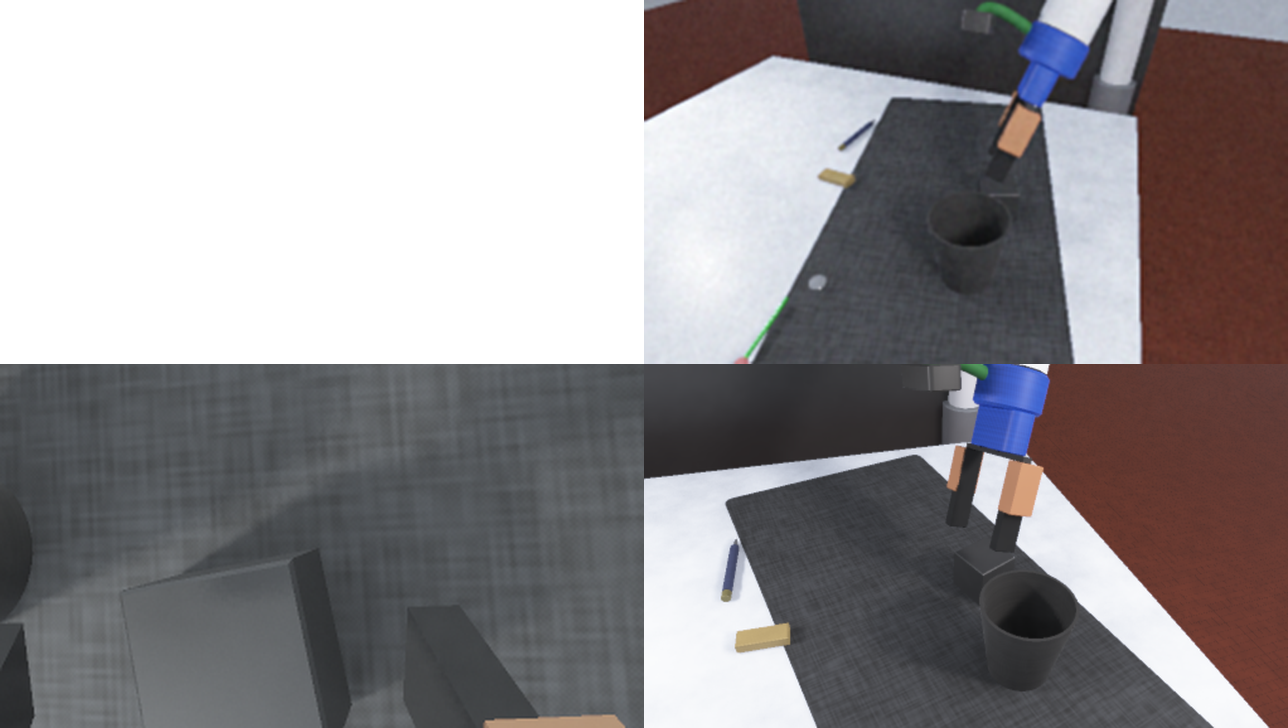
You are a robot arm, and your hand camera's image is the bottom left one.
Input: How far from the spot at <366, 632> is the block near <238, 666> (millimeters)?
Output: Roughly 57 millimeters.
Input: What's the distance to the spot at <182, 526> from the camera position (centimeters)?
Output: 23.5 centimeters or so.
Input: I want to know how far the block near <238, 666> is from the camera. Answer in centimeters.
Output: Approximately 18.3 centimeters.
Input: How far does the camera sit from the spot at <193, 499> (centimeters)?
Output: Looks like 23.4 centimeters.
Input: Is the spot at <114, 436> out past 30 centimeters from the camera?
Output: No.
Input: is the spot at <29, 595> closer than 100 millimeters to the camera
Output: No.
